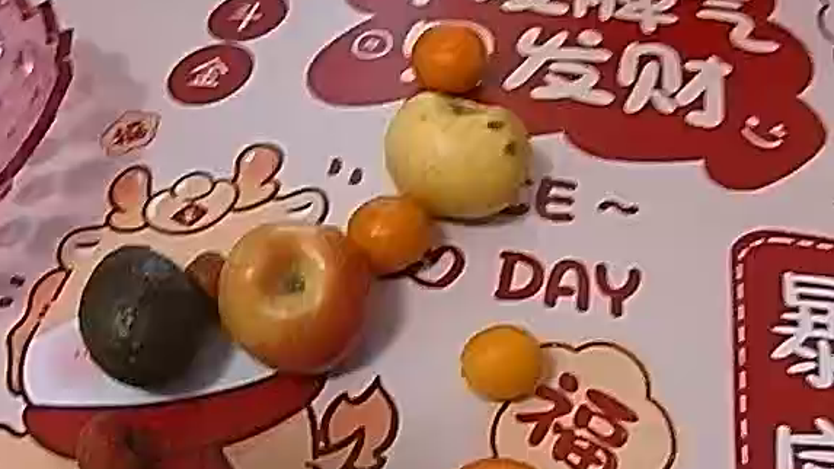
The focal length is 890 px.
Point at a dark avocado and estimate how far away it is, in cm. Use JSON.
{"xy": [144, 316], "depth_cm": 35.2}
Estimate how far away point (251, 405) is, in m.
0.379
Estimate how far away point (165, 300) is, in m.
0.359
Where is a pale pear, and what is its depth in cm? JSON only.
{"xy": [457, 153], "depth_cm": 41.7}
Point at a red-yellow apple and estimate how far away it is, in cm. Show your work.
Location: (297, 294)
Edge pixels: (219, 275), (365, 315)
Span in the image = √((365 - 219)² + (315 - 275)²) = 151 px
Real span ≈ 6.5 cm
Depth = focal length × real span / span in the image = 890 × 6.5 / 151 = 38.3 cm
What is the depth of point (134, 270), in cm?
36.5
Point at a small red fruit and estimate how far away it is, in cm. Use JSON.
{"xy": [112, 447], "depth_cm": 33.3}
